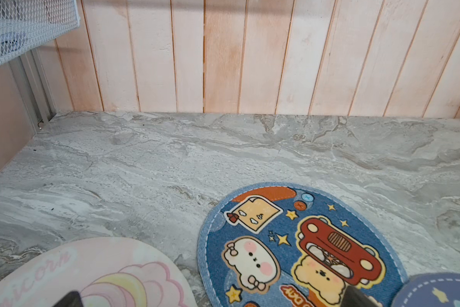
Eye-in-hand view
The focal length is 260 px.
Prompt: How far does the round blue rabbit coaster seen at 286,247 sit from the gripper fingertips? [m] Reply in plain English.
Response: 0.166 m, roughly.

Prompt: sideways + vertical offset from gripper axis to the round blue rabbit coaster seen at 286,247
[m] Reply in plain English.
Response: Go 0.069 m right and 0.096 m down.

